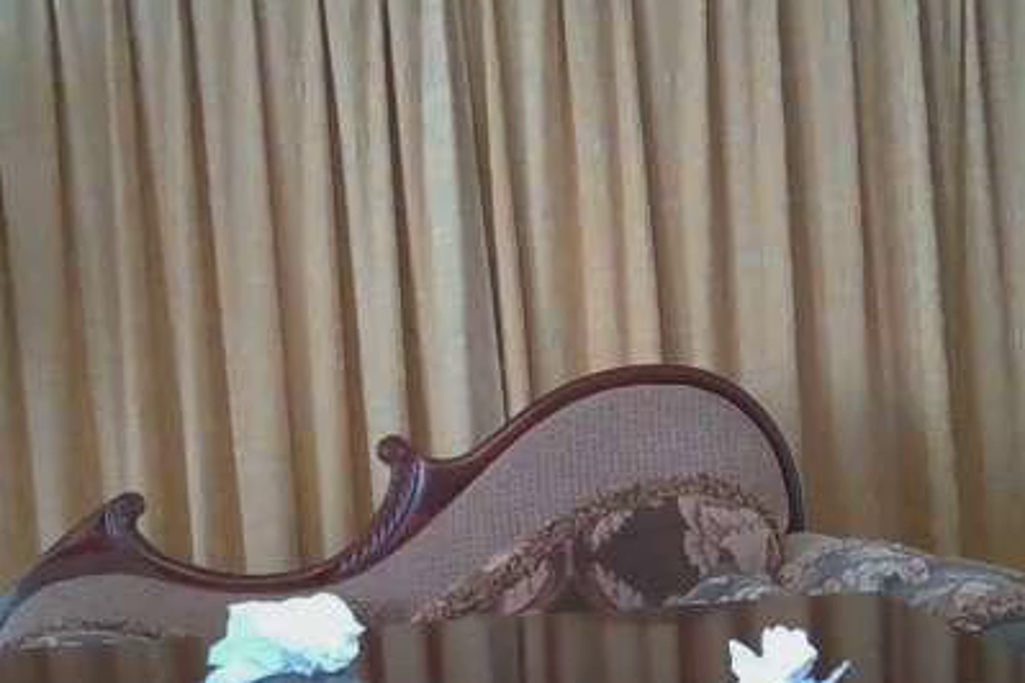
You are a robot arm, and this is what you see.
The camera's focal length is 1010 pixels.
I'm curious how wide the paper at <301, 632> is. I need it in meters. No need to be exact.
0.05 m

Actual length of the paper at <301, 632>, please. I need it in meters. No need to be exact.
0.10 m

